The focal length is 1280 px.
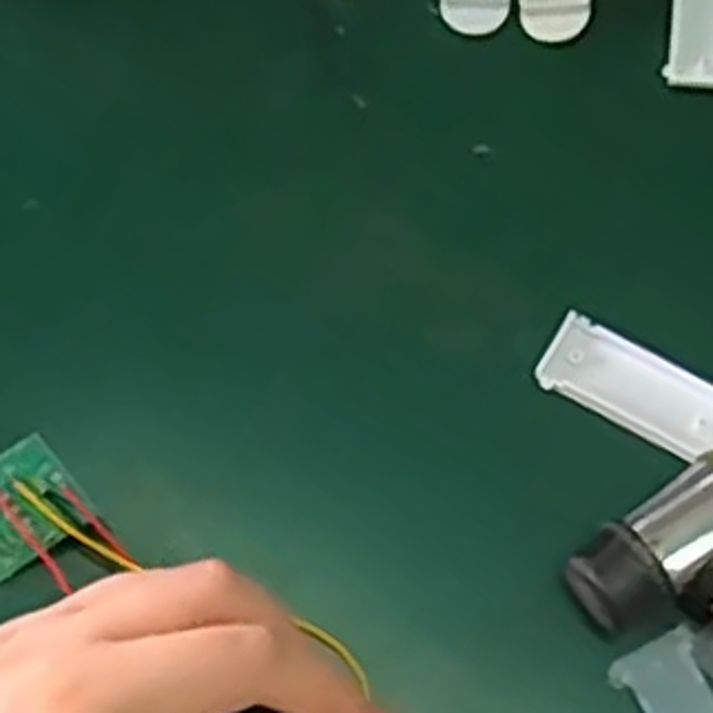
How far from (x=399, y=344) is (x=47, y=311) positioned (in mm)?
96

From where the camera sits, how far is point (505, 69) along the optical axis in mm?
374

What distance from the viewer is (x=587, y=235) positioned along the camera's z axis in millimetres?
355

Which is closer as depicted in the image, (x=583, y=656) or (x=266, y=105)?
(x=583, y=656)

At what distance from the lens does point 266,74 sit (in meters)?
0.373

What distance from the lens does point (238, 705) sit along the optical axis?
0.273 m

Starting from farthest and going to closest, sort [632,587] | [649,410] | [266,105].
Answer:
1. [266,105]
2. [649,410]
3. [632,587]

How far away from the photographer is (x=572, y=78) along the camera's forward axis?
0.372m

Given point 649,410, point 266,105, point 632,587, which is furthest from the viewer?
point 266,105

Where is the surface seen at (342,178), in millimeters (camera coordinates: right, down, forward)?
(-4, -48, 362)

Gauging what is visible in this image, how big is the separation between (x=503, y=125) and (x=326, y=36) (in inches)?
2.25

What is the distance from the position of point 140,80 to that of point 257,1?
41 mm

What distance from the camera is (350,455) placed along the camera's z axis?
13.13 inches

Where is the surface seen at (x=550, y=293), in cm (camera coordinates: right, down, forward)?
(5.2, -1.6, 34.8)

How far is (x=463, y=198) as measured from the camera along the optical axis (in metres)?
0.360

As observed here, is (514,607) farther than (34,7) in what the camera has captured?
No

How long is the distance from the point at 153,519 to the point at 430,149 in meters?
0.129

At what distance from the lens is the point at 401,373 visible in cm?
34.1

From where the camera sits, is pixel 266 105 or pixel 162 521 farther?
pixel 266 105

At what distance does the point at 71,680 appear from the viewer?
26.4 cm

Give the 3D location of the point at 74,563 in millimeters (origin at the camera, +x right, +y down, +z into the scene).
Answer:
(-71, 52, 319)

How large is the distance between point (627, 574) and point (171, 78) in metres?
0.190
